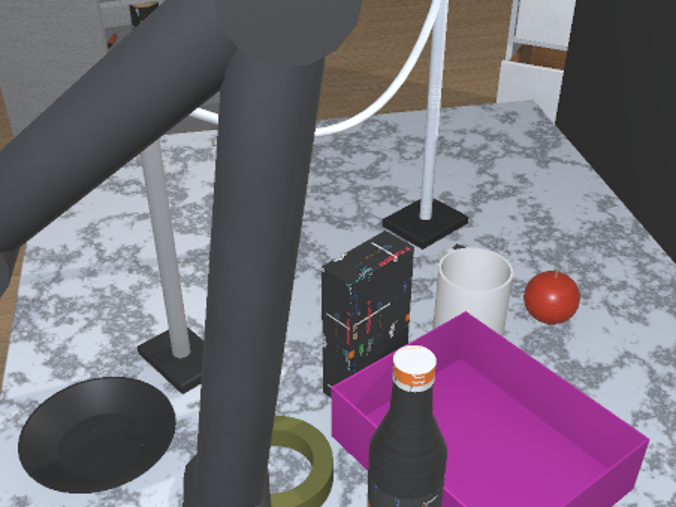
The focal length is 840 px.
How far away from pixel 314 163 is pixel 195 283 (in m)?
0.32

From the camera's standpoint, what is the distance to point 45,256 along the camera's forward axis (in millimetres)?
1082

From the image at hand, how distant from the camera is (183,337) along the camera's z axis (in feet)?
2.92

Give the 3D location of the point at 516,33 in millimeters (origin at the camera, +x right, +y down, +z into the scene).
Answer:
(436, -536, 2084)

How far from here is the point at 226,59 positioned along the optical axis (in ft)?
1.15

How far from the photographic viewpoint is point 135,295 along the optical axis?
1.02 metres

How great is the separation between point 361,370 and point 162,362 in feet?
0.72

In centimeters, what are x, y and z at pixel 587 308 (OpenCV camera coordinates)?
(29.2, 6.5, 99.6)

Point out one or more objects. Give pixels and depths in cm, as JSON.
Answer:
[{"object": "box", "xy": [365, 305], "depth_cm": 79.8}, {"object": "bottle", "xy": [406, 474], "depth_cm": 62.0}]

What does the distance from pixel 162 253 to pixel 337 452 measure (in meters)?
0.26

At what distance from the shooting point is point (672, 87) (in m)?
1.13

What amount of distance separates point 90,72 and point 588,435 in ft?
1.99

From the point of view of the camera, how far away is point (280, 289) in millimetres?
416

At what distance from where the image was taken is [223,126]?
0.37 meters

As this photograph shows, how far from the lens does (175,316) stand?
0.87 meters
